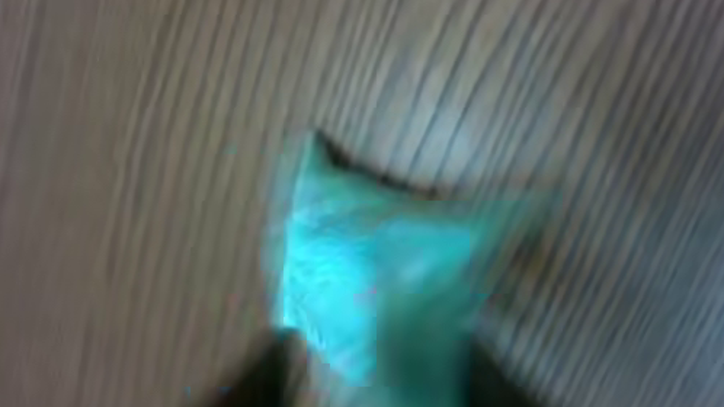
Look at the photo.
The distance between the camera and pixel column 380, row 186 comes out to 7.5in.
The segment joining pixel column 574, row 256 and pixel column 516, row 226 has a length of 0.9in.
The depth of pixel column 701, row 189 is 6.0in.
The camera is separated from pixel column 574, row 256 by 6.6in.
